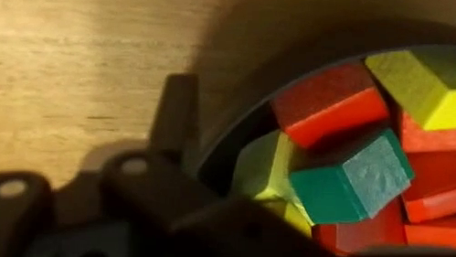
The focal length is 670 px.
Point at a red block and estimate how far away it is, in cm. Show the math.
Pixel: (333, 104)
Opposite edges: (280, 125), (375, 88)
Size in pixels = √((375 − 280)² + (125 − 88)²) = 102 px
Real size ≈ 3.8 cm
Distance = focal length × real size / size in pixels = 670 × 3.8 / 102 = 25.0 cm
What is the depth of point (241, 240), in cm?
8.8
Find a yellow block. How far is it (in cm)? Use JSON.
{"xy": [430, 77], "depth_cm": 23.2}
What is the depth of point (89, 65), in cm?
27.6
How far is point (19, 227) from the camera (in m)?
0.097
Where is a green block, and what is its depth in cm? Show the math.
Pixel: (349, 179)
Opposite edges: (298, 198), (409, 164)
Size in pixels = √((409 − 298)² + (198 − 164)²) = 116 px
Real size ≈ 4.4 cm
Distance = focal length × real size / size in pixels = 670 × 4.4 / 116 = 25.4 cm
